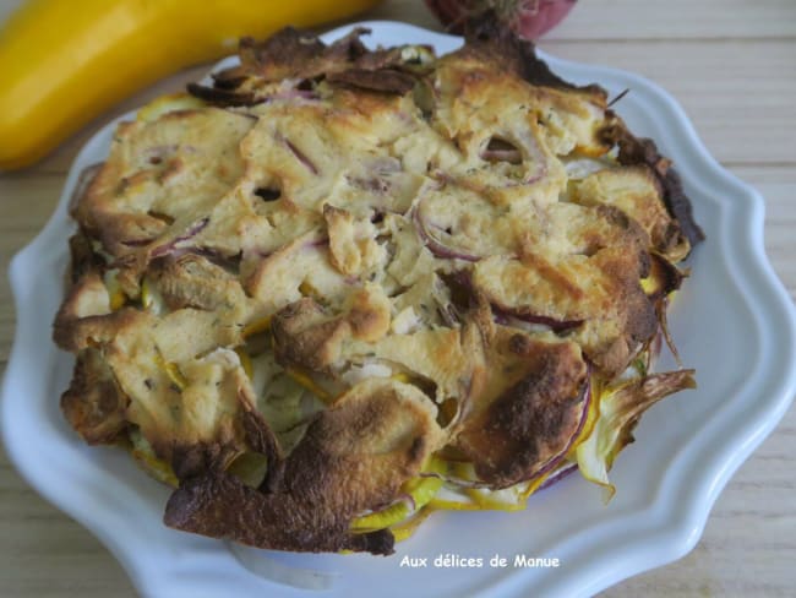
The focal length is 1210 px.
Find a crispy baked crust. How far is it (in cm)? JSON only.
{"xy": [363, 280], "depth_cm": 39.1}
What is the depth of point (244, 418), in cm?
36.1
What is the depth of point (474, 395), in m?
0.36
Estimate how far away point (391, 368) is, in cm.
36.9
